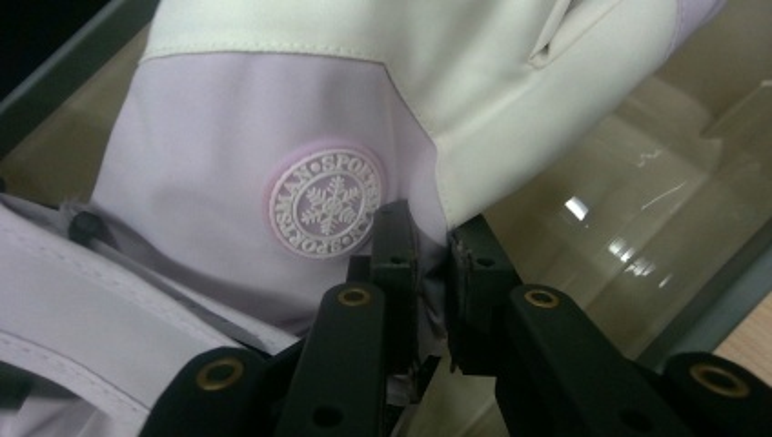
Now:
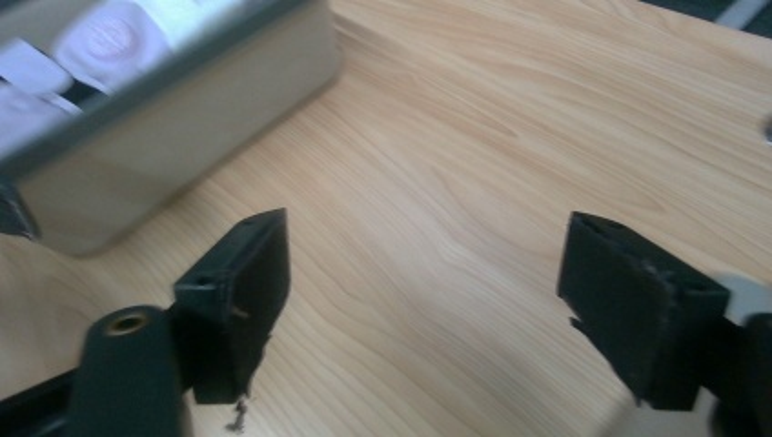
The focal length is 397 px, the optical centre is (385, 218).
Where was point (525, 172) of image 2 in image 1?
out of view
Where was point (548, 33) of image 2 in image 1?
out of view
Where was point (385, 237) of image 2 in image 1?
out of view
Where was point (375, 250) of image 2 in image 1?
out of view
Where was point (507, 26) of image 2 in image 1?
out of view
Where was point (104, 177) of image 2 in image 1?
out of view
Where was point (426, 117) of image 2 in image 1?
out of view
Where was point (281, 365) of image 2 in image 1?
out of view
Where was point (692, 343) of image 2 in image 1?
on the gripper
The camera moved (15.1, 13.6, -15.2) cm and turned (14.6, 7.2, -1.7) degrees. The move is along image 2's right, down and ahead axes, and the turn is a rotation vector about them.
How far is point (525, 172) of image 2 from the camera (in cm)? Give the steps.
In image 1: out of view, so can't triangulate
Depth ≈ 25.4 cm
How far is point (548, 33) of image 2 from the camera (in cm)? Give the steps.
In image 1: out of view, so can't triangulate
Depth ≈ 32.4 cm
